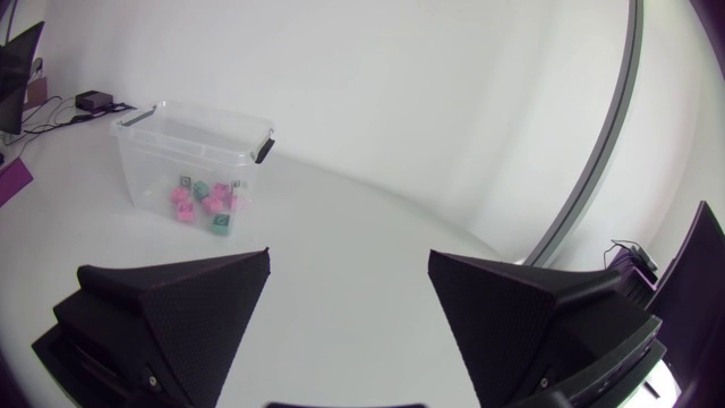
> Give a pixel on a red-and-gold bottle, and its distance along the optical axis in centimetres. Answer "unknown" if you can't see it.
unknown
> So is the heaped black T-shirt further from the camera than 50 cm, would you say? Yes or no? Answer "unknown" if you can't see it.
unknown
> From where the camera stands, is the spot at (280, 376) or the spot at (508, 117) closer?
The spot at (280, 376).
> Can the camera see the container right now? Yes or no?
Yes.
